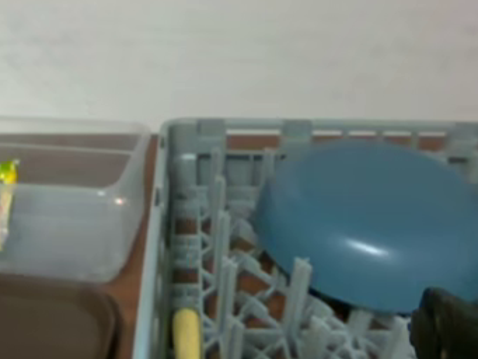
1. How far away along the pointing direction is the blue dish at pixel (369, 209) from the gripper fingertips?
236 millimeters.
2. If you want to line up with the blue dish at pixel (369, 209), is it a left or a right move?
Right.
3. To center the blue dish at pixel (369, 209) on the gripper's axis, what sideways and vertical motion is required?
Right: 144 millimeters, down: 107 millimeters.
